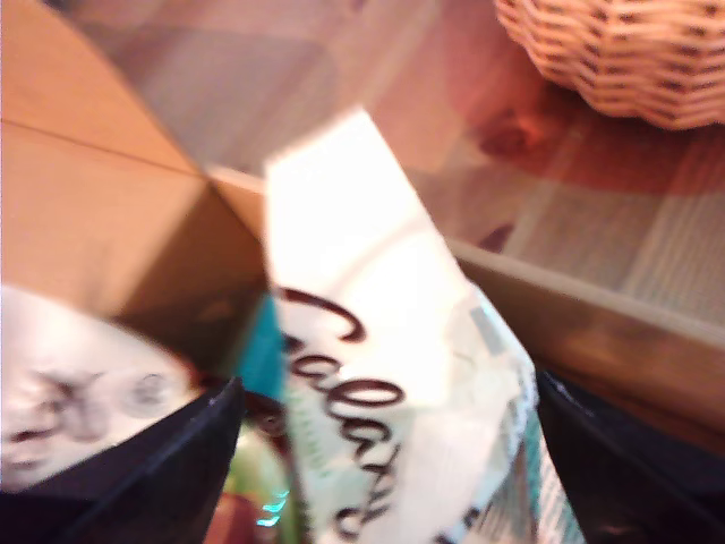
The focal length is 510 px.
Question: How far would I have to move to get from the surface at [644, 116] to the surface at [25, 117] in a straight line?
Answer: 24.7 centimeters

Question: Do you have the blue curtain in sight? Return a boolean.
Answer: False

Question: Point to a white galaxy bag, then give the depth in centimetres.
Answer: [374, 387], 12.3 centimeters

